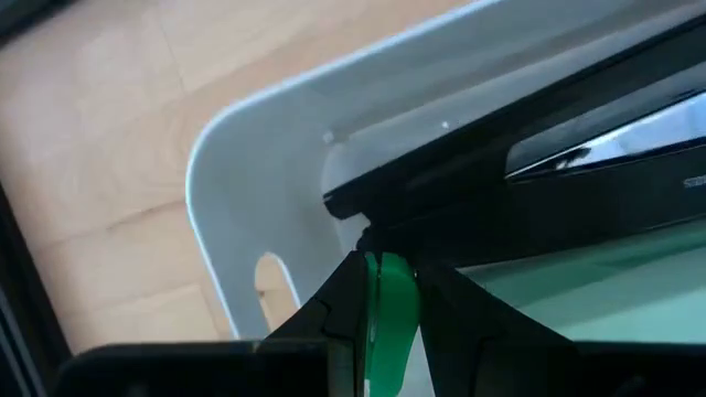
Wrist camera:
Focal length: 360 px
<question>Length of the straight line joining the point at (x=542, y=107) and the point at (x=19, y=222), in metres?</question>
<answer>Roughly 0.282 m.</answer>
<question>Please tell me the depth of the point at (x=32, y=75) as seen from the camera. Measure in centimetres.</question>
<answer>Roughly 18.7 cm.</answer>
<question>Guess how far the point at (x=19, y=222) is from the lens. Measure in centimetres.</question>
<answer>Roughly 21.3 cm.</answer>
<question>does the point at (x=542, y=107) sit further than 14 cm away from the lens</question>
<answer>Nope.</answer>
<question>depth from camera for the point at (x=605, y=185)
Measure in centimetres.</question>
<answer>Roughly 10.3 cm.</answer>
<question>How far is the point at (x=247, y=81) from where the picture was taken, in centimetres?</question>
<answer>Roughly 16.0 cm.</answer>
